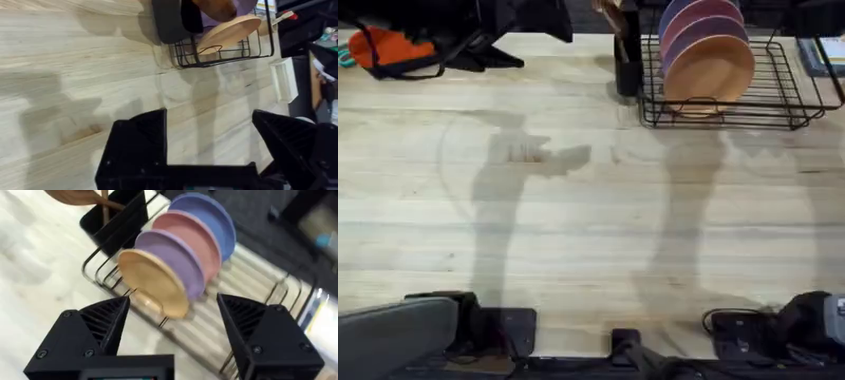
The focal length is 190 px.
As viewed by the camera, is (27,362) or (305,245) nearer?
(27,362)

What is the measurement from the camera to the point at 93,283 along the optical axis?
470 mm

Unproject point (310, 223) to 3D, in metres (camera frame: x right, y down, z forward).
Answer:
(1.103, -0.470, 1.524)

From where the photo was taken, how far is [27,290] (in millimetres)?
468

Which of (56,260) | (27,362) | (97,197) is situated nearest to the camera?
(97,197)

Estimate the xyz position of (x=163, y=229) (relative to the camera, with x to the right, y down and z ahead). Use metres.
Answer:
(-0.018, -0.113, 0.412)

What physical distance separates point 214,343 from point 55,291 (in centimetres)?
39.8

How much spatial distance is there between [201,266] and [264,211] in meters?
1.647

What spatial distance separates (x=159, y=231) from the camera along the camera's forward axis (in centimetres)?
34.6

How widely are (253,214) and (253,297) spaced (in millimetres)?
1430

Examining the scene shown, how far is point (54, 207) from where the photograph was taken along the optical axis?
55.0 centimetres

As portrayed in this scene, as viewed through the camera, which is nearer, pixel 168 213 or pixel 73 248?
pixel 168 213

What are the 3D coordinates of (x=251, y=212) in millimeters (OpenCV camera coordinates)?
(694, -605, 1668)

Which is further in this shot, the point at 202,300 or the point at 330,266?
the point at 330,266

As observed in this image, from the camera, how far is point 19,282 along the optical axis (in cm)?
47.4

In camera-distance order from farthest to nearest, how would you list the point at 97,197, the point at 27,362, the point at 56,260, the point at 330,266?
the point at 330,266, the point at 56,260, the point at 27,362, the point at 97,197

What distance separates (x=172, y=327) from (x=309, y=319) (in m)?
0.307

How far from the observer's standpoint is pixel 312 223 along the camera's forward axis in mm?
1521

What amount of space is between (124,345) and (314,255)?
169.5 centimetres

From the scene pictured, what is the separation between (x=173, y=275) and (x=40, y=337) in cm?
35.1

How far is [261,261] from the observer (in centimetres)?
51.1

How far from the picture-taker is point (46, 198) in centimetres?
56.0

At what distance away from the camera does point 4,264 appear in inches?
19.21
